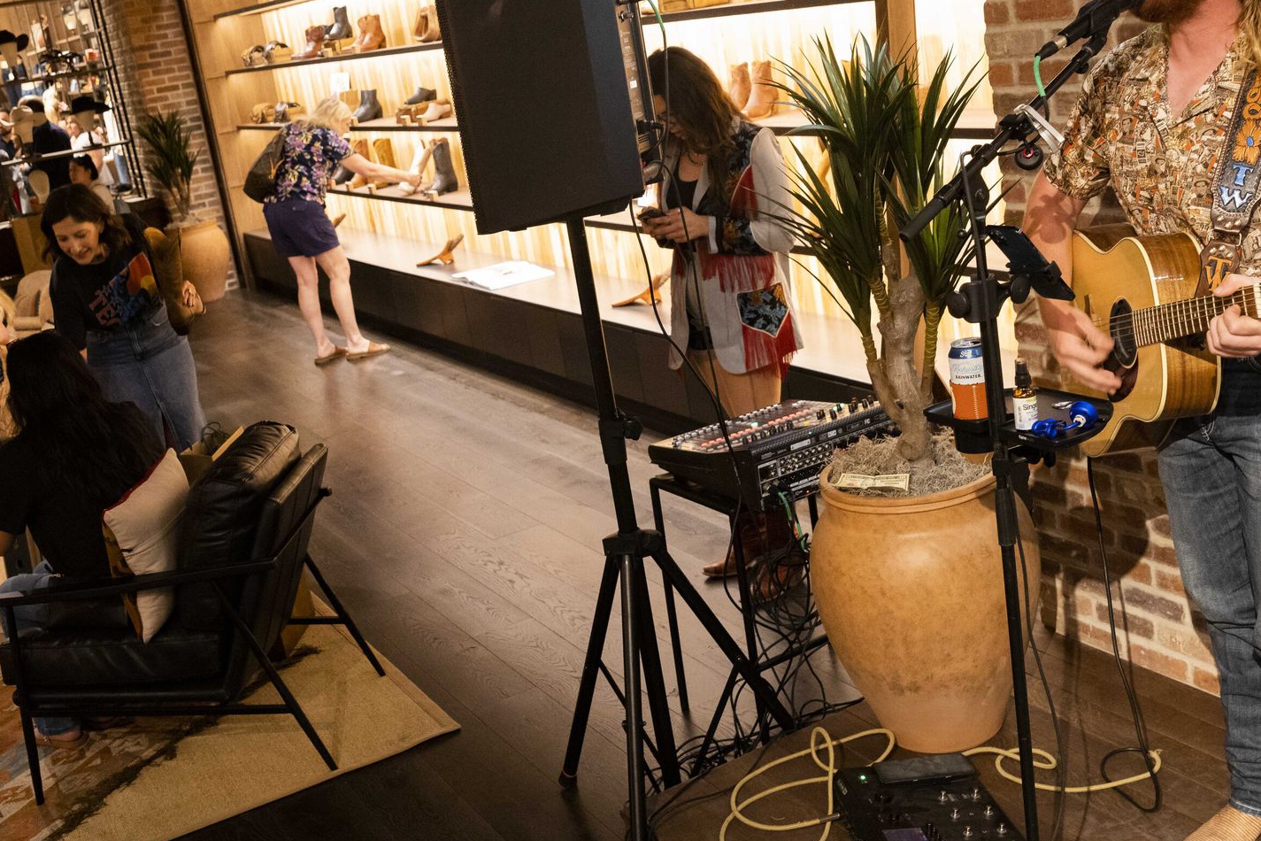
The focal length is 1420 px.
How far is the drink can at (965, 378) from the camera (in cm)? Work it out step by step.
Edges: (963, 337), (969, 421)
Real size ≈ 14.2 cm
Size in the image = √((969 − 963)² + (421 − 337)²) = 84 px
Distance = focal length × real size / size in the image = 1420 × 14.2 / 84 = 240.0 cm
